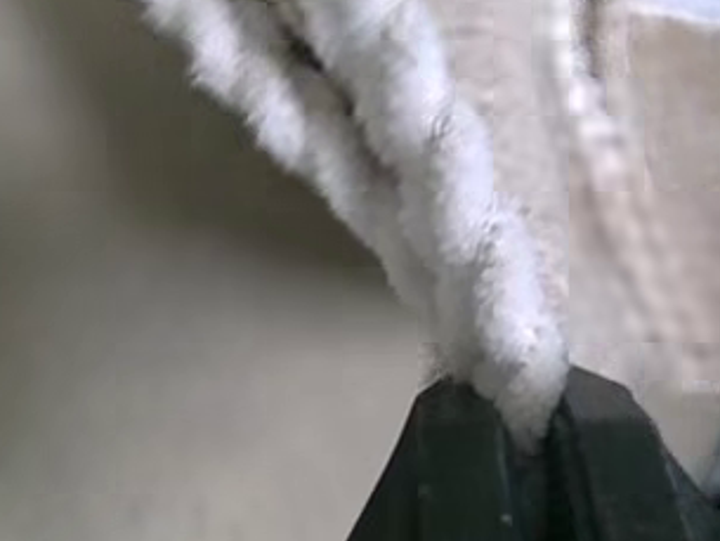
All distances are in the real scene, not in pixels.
> How far are the spot at (x=5, y=407) and the spot at (x=90, y=322) from each other?
~0.7 inches.
> How far are the spot at (x=586, y=435) and the spot at (x=105, y=128) from each other?
~4.0 inches.
> How far are the spot at (x=50, y=310) and the spot at (x=565, y=402) from each other?
~3.4 inches.
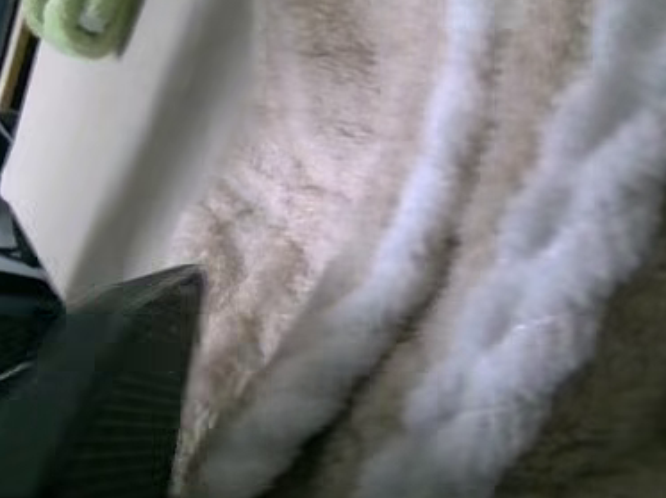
> How far are the spot at (x=249, y=445) and the spot at (x=479, y=229) from each other?
~1.3 inches.
> How far are the spot at (x=566, y=432) and the spot at (x=420, y=322) from each other?
~0.7 inches.
> How far are the spot at (x=327, y=334) and the spot at (x=574, y=72) from each other?
~1.4 inches.
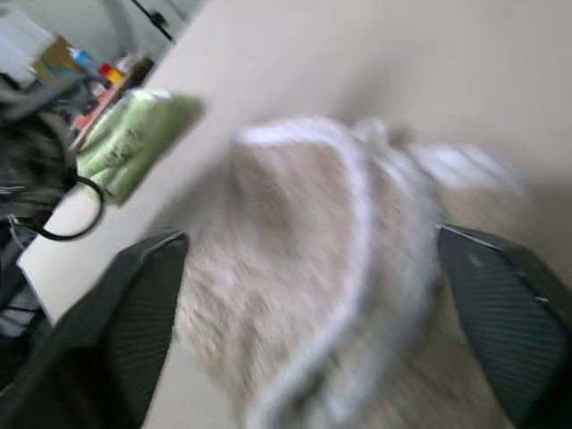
> How far are the spot at (x=149, y=155) and the spot at (x=30, y=121) from each other?
~9.1 inches.
> How far are the spot at (x=156, y=250) and the spot at (x=525, y=307) from each other?
~3.0 inches.
> How far are the spot at (x=105, y=152) and the spot at (x=176, y=115) from each other?
~3.6 inches.
